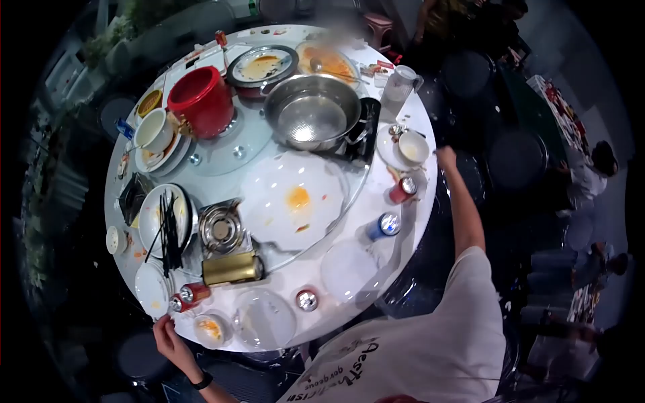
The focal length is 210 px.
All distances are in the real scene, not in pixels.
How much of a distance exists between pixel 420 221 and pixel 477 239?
34.8 centimetres

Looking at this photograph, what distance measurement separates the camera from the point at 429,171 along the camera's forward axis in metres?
0.725

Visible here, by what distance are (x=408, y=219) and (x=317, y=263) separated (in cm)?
34.4

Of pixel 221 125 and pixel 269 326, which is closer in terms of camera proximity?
pixel 269 326

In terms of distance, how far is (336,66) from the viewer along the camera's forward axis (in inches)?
31.17

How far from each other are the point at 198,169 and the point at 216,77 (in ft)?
1.207

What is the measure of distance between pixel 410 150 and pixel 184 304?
3.098 ft

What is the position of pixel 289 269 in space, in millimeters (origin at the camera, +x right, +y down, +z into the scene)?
(-119, 198, 624)

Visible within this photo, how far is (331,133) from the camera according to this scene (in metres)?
0.631

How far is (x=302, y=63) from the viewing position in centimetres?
79.4

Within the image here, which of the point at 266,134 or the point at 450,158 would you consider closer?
the point at 450,158

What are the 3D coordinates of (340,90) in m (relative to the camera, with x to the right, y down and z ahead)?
(0.040, -0.367, 0.574)

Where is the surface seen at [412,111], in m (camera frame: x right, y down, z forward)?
(0.385, -0.429, 0.800)

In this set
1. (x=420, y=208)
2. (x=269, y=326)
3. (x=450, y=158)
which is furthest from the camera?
(x=420, y=208)

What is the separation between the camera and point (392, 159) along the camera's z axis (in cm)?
71.9

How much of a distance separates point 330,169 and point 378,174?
22.1 cm

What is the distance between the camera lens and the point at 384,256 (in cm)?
64.2

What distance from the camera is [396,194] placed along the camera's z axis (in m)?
0.682

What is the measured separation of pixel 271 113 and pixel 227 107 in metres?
0.222

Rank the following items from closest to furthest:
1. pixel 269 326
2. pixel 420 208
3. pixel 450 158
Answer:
pixel 450 158 → pixel 269 326 → pixel 420 208

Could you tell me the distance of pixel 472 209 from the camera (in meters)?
0.363

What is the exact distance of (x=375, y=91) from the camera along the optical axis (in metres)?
0.814

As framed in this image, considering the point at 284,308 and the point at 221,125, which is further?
the point at 221,125
